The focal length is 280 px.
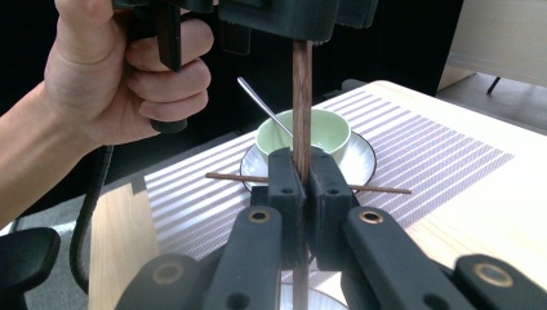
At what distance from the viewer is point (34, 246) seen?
0.331 metres

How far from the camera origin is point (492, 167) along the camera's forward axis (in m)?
0.357

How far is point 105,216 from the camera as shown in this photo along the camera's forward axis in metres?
0.399

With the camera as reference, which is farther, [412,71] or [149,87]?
[412,71]

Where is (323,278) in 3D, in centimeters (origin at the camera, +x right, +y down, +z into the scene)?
(5.0, 12.3, 27.6)

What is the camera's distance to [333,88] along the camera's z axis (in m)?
1.759

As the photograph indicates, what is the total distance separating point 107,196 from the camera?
0.434 m

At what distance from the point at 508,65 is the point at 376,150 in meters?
1.394

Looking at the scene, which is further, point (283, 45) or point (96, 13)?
point (283, 45)

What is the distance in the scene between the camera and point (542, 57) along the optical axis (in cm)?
121.2

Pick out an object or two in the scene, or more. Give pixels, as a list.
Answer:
- stick (299,97)

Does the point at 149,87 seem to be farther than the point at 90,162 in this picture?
No

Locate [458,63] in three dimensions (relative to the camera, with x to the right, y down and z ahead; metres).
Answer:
(1.022, -0.494, 1.529)

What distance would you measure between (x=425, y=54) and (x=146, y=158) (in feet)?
4.596

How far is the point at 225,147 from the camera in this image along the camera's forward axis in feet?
1.619

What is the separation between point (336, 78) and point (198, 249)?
1583 millimetres

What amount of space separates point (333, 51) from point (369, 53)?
0.215 meters

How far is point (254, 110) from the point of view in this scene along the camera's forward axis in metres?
1.489
